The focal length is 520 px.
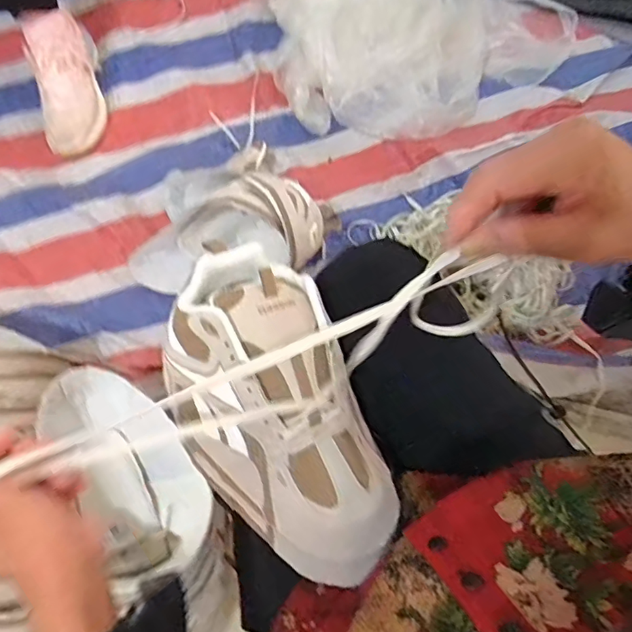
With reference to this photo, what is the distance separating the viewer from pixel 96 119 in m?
0.915

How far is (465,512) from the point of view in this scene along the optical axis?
32.8 cm

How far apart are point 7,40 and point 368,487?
1.051 m

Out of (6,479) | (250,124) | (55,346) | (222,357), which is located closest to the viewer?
(6,479)

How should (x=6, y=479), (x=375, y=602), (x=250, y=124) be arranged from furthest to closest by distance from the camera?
(x=250, y=124) > (x=6, y=479) > (x=375, y=602)

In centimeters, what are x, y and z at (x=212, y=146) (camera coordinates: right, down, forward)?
(-18.7, -30.6, 92.9)

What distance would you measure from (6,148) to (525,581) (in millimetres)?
1011

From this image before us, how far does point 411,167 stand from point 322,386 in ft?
1.972

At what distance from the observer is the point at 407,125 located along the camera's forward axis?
88.1cm

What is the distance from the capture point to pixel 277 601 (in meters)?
0.433

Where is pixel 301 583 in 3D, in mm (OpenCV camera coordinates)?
(-12, 217, 418)

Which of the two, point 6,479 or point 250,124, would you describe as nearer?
point 6,479

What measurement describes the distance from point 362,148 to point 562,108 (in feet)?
1.206

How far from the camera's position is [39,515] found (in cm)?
32.9

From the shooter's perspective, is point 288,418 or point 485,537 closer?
point 485,537

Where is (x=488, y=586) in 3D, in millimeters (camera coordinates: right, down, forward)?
(95, 149, 284)

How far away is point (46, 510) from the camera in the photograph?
1.095 ft

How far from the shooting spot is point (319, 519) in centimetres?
39.2

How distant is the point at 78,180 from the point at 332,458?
734mm

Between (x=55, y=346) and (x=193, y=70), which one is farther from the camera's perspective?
(x=193, y=70)

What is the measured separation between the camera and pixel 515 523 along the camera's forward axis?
31.5cm

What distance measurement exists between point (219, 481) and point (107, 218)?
59.9 cm

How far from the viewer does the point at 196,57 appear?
98.1 cm
